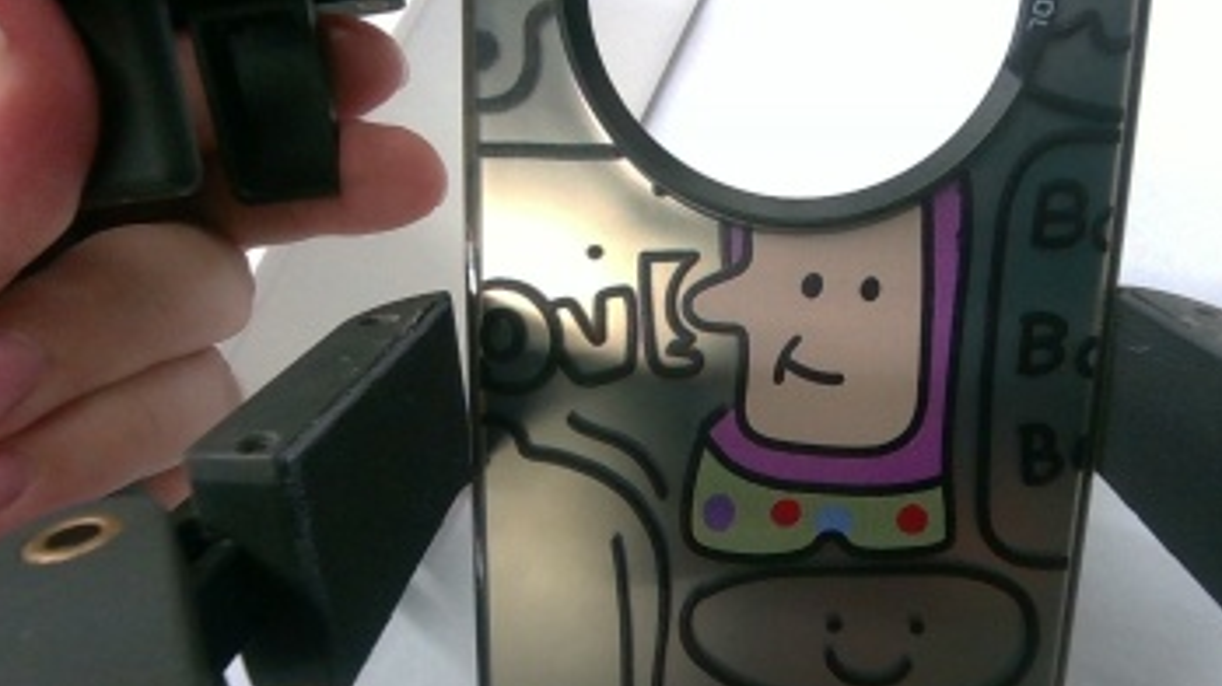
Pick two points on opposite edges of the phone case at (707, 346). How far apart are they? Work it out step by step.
Real size ≈ 7.0 cm
Opposite edges: (474, 346), (1097, 346)
Size in pixels = 1097 - 474 = 623 px
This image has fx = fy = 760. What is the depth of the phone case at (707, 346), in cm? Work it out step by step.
Distance = focal length × real size / size in pixels = 760 × 7.0 / 623 = 8.5 cm
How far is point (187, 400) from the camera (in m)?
0.115
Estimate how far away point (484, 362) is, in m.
0.087
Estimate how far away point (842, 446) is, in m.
0.086
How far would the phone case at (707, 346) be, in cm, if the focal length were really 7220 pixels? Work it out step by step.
Distance = focal length × real size / size in pixels = 7220 × 7.0 / 623 = 81.1 cm
